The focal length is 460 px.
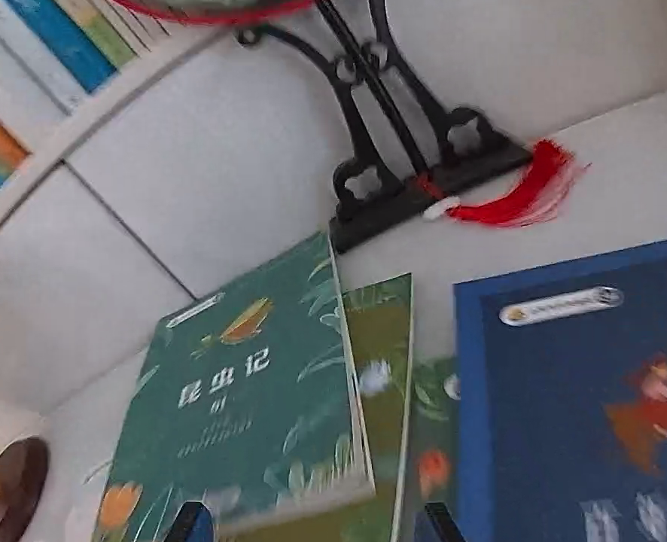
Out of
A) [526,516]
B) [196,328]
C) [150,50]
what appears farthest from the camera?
[196,328]

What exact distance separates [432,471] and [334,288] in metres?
0.13

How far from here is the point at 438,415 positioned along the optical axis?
0.19 metres

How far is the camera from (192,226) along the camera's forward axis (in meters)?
0.34

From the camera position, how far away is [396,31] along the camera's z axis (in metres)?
0.28

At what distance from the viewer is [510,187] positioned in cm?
29.1

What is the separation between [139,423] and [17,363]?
0.681ft

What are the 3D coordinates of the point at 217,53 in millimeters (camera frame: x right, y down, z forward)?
(-71, -148, 276)

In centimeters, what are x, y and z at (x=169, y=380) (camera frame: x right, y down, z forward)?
(-10.9, 7.0, 29.0)

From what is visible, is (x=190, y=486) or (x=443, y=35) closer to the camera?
(x=190, y=486)

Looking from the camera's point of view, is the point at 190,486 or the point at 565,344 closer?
the point at 565,344

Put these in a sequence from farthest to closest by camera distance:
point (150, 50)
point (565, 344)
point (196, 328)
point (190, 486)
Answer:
point (196, 328) → point (150, 50) → point (190, 486) → point (565, 344)

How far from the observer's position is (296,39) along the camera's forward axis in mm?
264

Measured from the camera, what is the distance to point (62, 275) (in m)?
0.34

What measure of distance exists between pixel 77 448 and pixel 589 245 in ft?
1.32

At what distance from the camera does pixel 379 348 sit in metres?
0.23

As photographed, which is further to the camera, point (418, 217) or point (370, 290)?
point (418, 217)

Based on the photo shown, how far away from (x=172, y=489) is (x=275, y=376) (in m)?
0.08

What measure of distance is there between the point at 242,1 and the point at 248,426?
24.7cm

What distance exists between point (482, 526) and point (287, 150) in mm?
266

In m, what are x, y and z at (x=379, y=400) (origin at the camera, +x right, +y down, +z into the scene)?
(0.021, 0.058, 0.202)

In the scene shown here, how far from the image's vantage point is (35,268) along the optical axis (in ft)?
1.08

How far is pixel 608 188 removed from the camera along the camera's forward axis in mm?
250
